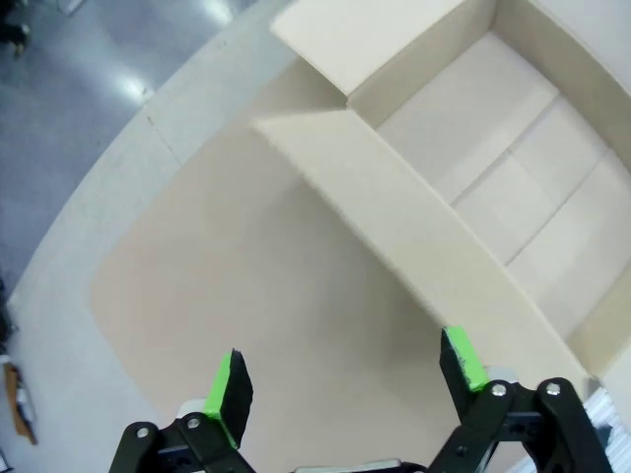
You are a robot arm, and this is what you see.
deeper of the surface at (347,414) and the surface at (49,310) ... surface at (49,310)
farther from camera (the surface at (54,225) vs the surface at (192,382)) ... surface at (54,225)
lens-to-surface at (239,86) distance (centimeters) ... 138
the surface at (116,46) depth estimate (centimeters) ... 155
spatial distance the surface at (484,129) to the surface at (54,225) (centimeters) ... 200
